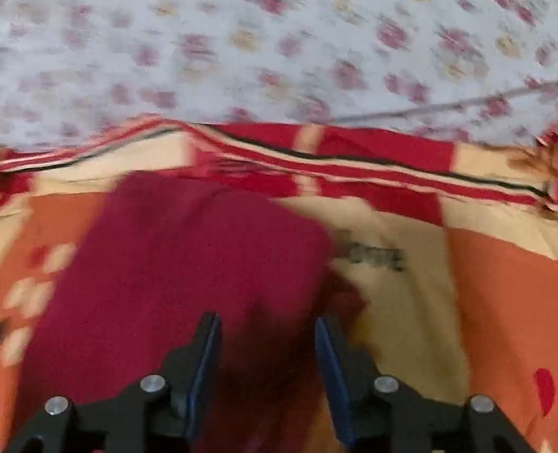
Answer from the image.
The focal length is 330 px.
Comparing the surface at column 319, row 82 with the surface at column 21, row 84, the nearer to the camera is the surface at column 319, row 82.
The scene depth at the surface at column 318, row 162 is twenty-nine centimetres.
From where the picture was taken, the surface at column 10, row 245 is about thirty centimetres away.
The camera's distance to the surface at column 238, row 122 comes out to thirty-one centimetres.
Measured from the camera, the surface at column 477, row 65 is twenty-three centimetres away.
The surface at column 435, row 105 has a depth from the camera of twenty-six centimetres.
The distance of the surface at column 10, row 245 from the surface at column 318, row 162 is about thirty-eight centimetres.
